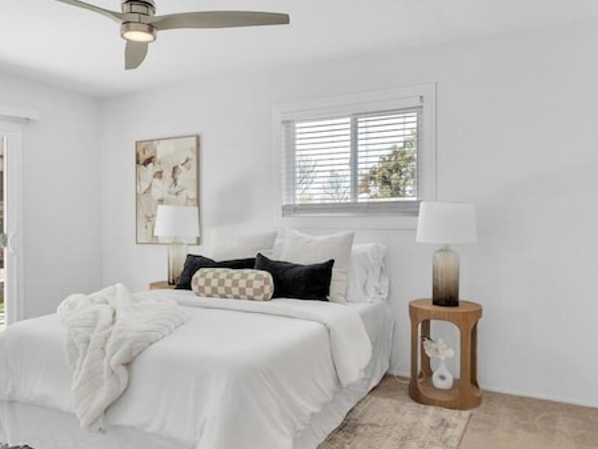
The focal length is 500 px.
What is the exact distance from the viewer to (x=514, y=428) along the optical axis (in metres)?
2.79

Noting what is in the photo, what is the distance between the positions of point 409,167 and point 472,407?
1.69m

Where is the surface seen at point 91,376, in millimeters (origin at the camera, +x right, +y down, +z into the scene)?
(-889, 650, 2097)

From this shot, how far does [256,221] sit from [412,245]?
4.43 ft

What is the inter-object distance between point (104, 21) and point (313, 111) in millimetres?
1642

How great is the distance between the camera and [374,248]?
143 inches

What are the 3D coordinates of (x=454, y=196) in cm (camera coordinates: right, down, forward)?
(109, -20, 349)

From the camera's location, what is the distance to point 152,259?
190 inches

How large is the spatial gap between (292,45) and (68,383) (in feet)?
8.67

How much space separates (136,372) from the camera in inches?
82.3

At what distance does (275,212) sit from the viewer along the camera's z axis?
415 cm

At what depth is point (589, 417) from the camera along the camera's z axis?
9.64ft

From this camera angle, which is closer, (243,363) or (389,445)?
(243,363)

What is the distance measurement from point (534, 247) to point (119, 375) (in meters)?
2.64

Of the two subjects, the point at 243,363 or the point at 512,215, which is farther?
the point at 512,215

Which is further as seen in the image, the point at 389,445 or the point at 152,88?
the point at 152,88

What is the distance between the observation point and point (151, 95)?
188 inches

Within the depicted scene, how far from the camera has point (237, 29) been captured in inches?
131

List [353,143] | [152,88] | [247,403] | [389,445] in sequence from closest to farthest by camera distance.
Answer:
[247,403] → [389,445] → [353,143] → [152,88]

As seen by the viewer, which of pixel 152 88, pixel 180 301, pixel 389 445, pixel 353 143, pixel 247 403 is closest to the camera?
pixel 247 403

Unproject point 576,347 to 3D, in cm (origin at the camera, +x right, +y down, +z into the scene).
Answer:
(176, 78, 316)

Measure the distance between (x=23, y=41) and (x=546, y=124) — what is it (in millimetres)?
3596

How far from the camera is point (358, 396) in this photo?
312 cm
